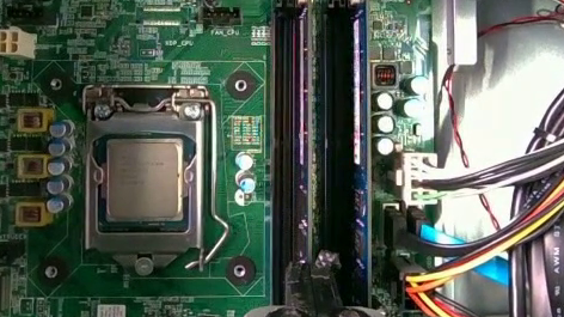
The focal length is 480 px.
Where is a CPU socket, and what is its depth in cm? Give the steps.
Position in the image: (151, 163)
Endpoints: (149, 86), (149, 257)
Apparent span = 257 - 86 = 171 px
Real span ~ 6.8 cm
Distance from the camera = focal length * real span / apparent span = 480 * 6.8 / 171 = 19.1 cm
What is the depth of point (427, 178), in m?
0.169
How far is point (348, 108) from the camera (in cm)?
18.8
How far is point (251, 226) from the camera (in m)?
0.192
